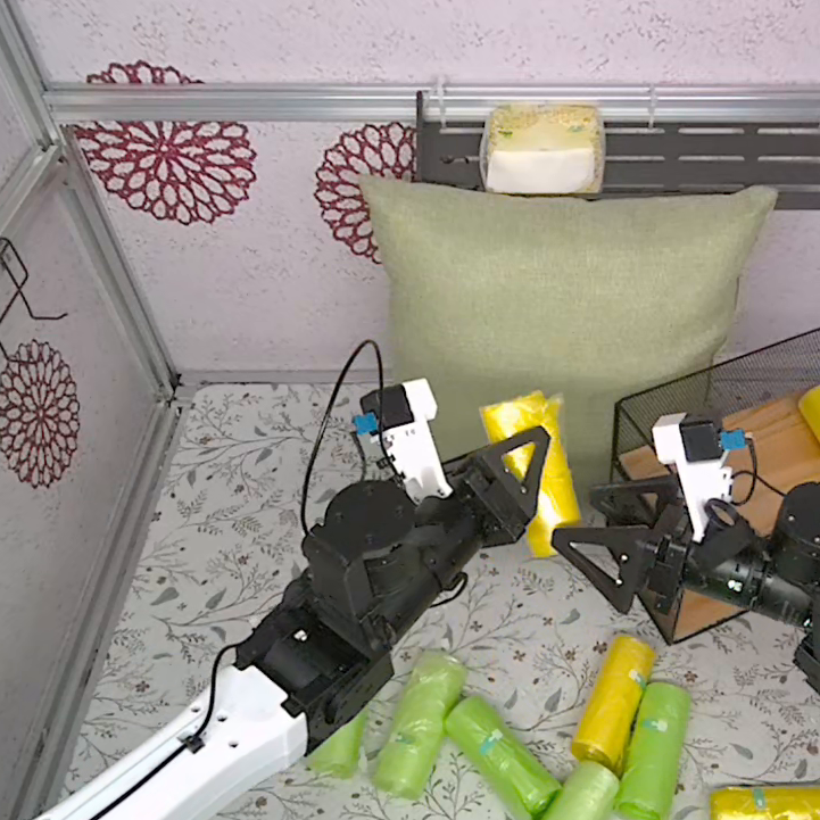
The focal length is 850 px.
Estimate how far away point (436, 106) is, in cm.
93.3
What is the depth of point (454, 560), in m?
0.61
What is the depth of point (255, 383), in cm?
125.8
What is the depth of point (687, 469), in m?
0.62
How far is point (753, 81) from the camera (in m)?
0.95
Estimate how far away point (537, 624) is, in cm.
99.0
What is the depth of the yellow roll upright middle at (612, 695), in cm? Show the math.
True size ~ 13.4 cm
Edges: (592, 755), (632, 635)
Apparent size = sqrt((632 - 592)**2 + (755 - 635)**2) = 126 px
Depth = focal length * true size / apparent size = 850 * 13.4 / 126 = 90.4 cm
